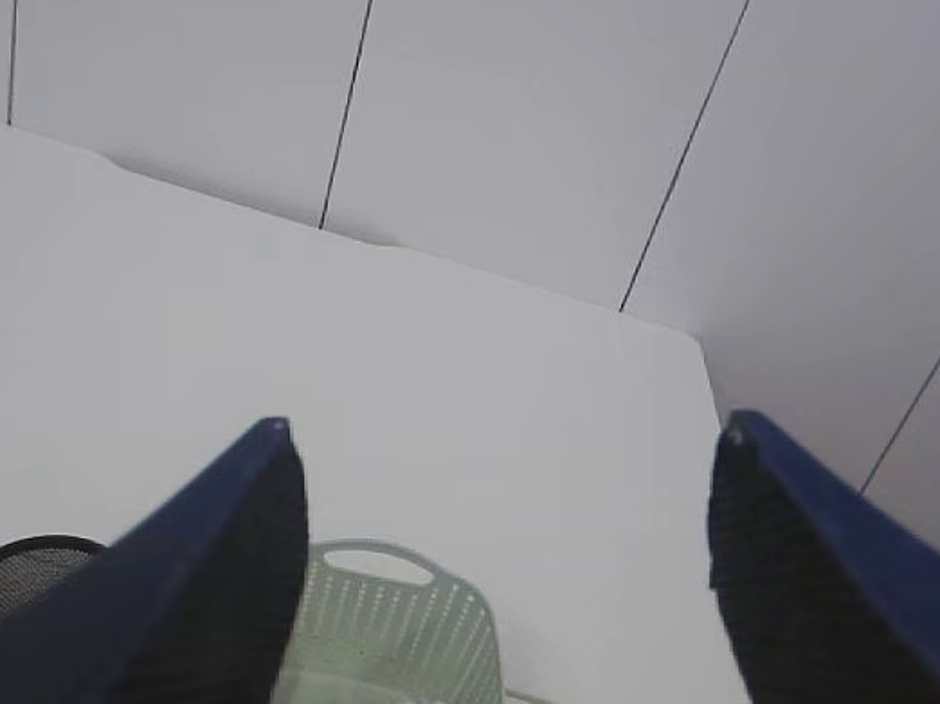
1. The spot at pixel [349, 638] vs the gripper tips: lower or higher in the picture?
lower
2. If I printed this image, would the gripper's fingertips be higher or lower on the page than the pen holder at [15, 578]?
higher
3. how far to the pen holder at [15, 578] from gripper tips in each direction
left: 24.9cm, down: 27.1cm and forward: 25.7cm
